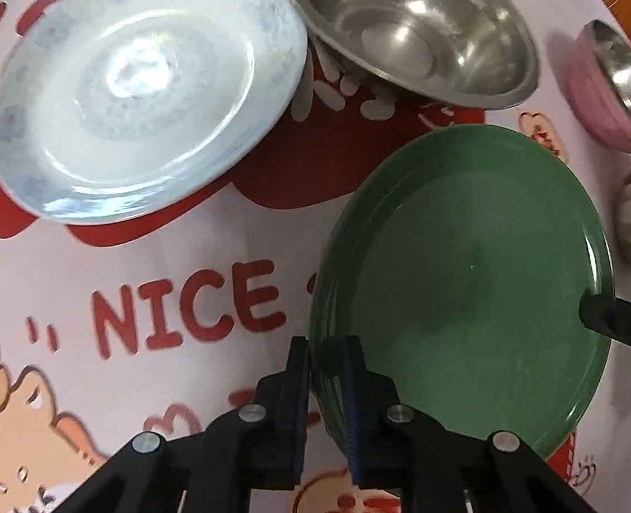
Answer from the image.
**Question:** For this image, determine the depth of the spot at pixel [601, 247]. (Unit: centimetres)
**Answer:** 14.5 centimetres.

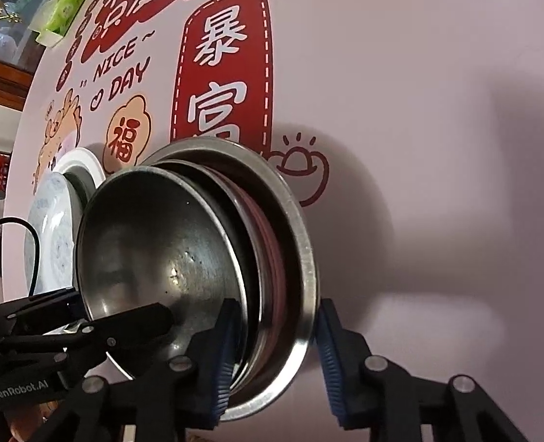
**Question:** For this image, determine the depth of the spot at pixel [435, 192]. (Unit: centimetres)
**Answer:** 14.0 centimetres.

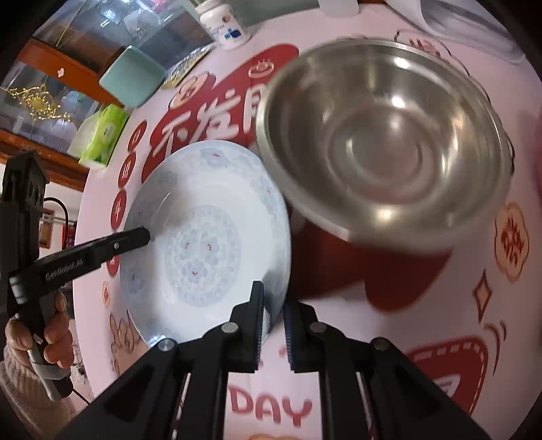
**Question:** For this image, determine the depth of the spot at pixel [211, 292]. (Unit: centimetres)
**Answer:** 15.1 centimetres.

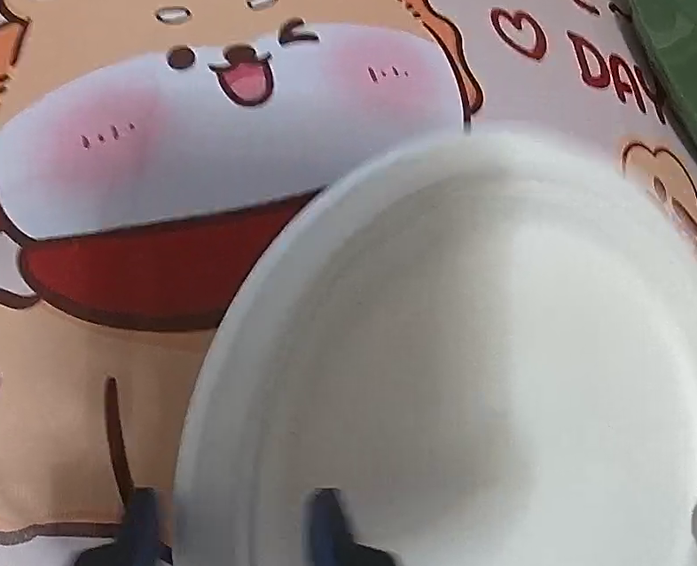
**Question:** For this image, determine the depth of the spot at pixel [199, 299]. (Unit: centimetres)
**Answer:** 14.1 centimetres.

